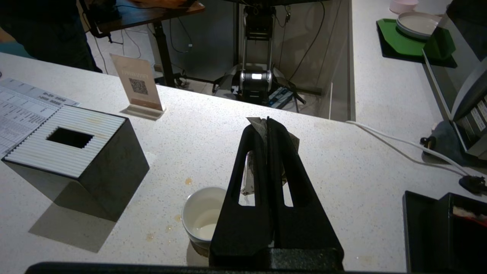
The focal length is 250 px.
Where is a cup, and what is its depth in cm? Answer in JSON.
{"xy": [202, 207], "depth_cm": 41.1}
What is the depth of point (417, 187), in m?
0.51
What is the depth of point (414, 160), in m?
0.56
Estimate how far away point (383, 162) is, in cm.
55.0
